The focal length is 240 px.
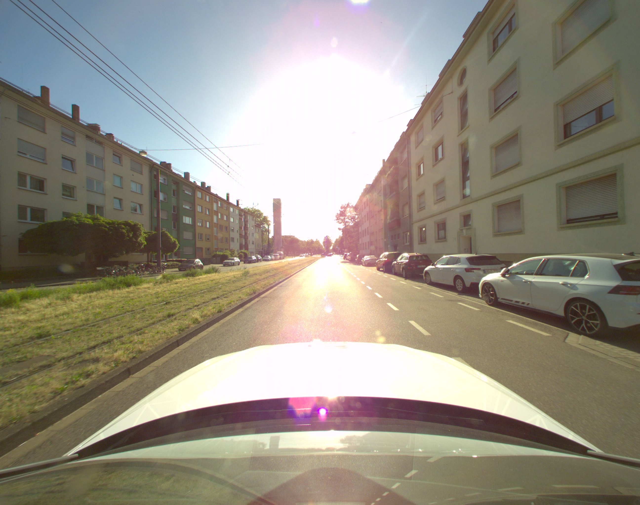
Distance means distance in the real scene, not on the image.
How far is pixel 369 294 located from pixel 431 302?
8.12 ft

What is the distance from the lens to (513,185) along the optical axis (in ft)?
37.4

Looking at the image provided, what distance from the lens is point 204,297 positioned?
9.22 meters

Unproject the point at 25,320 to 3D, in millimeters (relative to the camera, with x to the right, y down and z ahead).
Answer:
(-7341, 1678, 5870)

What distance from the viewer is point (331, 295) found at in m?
9.30

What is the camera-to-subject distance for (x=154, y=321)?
566 cm

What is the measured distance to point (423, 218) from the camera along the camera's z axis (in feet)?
72.7

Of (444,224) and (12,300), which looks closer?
(12,300)

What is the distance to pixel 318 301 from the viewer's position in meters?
8.35

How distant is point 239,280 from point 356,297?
838cm

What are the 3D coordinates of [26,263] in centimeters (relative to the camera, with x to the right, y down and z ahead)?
(-2567, 108, 2065)

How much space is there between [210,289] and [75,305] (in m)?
4.28

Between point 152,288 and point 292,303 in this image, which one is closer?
point 292,303

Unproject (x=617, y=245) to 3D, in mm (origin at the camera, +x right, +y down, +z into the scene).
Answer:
(9089, -172, 7437)

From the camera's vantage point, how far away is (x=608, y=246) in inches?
301

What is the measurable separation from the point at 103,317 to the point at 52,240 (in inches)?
818

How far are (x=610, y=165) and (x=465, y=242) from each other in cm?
866

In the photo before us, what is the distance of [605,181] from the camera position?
25.7 ft

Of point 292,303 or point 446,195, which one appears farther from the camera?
point 446,195

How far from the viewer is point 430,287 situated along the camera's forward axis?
36.9 ft

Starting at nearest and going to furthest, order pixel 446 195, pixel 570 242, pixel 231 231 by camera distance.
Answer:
pixel 570 242
pixel 446 195
pixel 231 231

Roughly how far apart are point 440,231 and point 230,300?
17389 millimetres

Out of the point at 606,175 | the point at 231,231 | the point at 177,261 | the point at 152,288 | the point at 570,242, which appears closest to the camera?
the point at 606,175
